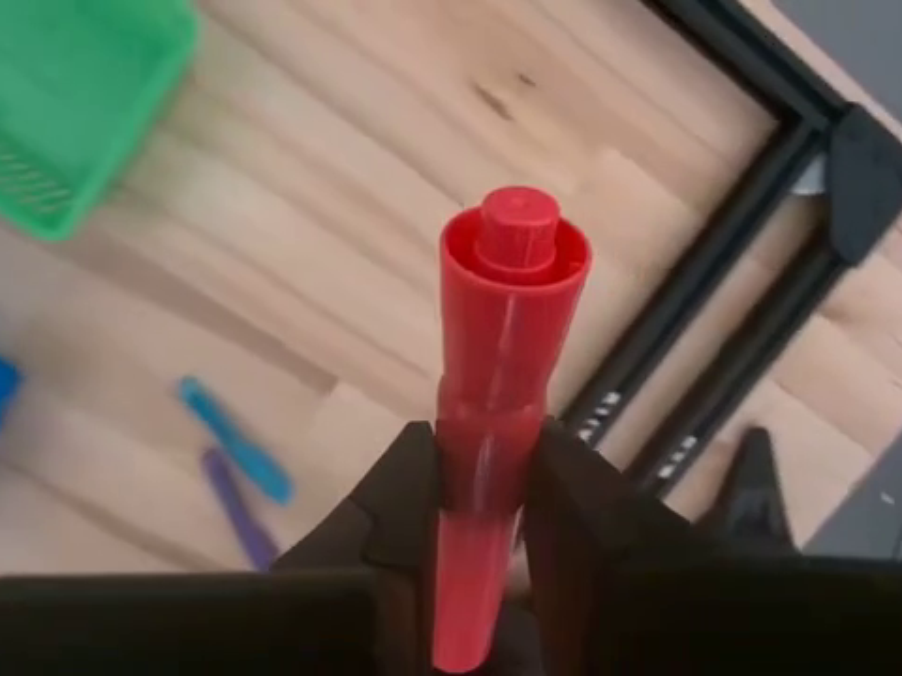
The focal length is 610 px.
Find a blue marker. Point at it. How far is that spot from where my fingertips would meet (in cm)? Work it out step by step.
Where the fingertips would meet: pixel (471, 445), depth ≈ 10.9 cm
Blue marker: pixel (250, 457), depth ≈ 34.1 cm
Ahead = object depth − fingertip depth = 34.1 − 10.9 = 23.2 cm
Right of the fingertips ≈ -10.1 cm
Down from the fingertips ≈ 4.6 cm
Total distance = √(ahead² + right² + down²) = √(23.2² + (-10.1)² + 4.6²) = 25.7 cm
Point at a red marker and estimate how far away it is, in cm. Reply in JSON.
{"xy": [513, 250], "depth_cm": 7.3}
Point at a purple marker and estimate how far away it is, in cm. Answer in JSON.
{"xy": [258, 543], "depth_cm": 35.2}
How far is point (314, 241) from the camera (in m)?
0.32
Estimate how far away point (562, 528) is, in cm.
7.2
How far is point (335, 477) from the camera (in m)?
0.35
